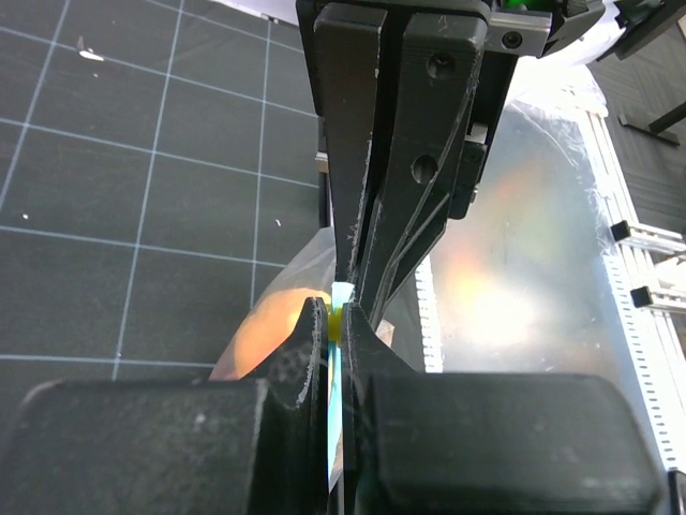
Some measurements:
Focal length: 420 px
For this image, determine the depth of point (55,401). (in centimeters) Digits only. 3.3
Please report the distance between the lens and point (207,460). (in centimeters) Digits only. 3.0
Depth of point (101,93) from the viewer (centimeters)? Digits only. 42.2
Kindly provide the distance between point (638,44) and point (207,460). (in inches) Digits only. 20.4
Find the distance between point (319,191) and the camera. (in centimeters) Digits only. 48.9
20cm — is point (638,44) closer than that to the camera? No.
